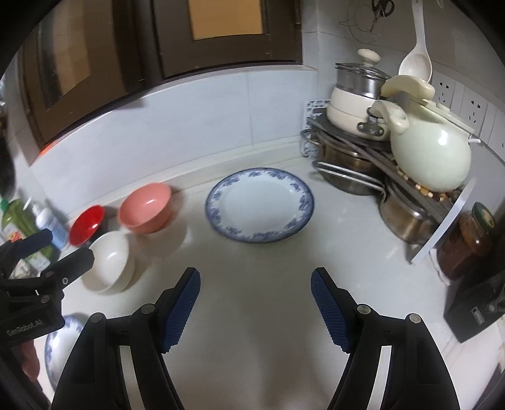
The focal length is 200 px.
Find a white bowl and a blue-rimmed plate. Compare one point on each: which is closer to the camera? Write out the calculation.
White bowl: pixel (110, 260), depth ≈ 30.2 cm
Blue-rimmed plate: pixel (259, 205), depth ≈ 38.9 cm
Comparison: 30.2 < 38.9
Closer: white bowl
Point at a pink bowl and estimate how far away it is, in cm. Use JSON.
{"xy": [146, 208], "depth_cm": 38.5}
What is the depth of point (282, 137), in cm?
46.2
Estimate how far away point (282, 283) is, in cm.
27.7
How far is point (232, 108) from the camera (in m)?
0.366
